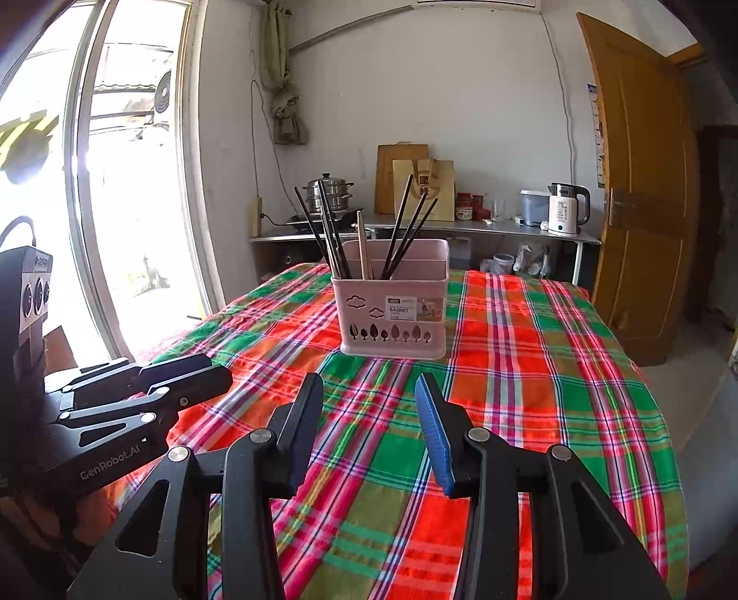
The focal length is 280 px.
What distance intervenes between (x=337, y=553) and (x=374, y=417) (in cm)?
15.1

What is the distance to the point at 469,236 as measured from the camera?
4.901ft

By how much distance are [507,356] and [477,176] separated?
56.77 inches

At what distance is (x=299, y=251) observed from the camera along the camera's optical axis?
1628 millimetres

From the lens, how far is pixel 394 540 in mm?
160

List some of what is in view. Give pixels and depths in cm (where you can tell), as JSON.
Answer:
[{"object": "steel counter", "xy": [461, 228], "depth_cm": 116.8}, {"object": "steamer pot", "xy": [329, 191]}, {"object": "white kettle", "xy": [565, 208], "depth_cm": 95.6}, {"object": "large window", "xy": [92, 184]}, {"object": "wooden door", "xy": [646, 194]}]

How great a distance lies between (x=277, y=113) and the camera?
145.7 cm

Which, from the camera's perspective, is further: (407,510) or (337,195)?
(337,195)

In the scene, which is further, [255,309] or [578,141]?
[578,141]

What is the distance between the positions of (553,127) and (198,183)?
1.987 meters

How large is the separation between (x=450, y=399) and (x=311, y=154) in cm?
186.5

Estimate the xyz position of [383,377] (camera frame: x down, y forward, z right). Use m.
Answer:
(0.082, 0.337, 0.020)

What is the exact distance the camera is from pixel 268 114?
1.404 m

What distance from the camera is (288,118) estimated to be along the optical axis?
4.999 ft

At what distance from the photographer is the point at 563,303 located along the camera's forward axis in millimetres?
475

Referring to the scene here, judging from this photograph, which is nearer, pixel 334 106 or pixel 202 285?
pixel 202 285

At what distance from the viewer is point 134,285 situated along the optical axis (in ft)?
9.581

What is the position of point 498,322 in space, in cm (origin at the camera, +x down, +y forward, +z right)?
(2.1, 43.4, 21.8)
